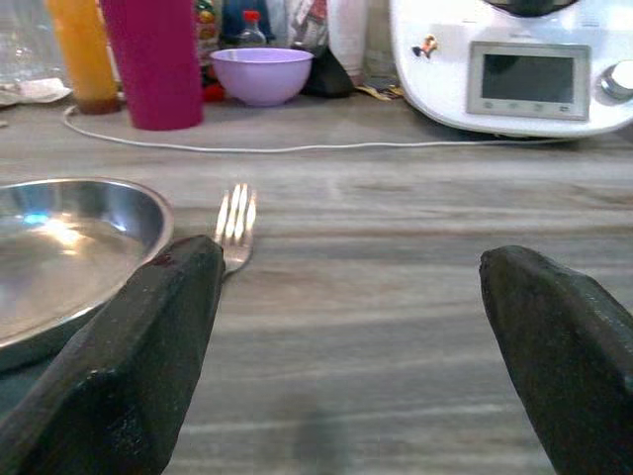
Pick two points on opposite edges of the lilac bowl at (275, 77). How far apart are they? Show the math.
Physical span ≈ 11.9 cm
Edges: (218, 77), (307, 77)
Span in the image = 307 - 218 = 89 px
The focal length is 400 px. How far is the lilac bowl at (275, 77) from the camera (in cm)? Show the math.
Depth = focal length · physical span / span in the image = 400 · 11.9 / 89 = 53.5 cm
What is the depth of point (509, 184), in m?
0.344
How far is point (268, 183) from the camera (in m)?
0.335
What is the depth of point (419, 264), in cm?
23.8
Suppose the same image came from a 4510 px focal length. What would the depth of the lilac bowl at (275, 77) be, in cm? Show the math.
Depth = focal length · physical span / span in the image = 4510 · 11.9 / 89 = 603.0 cm
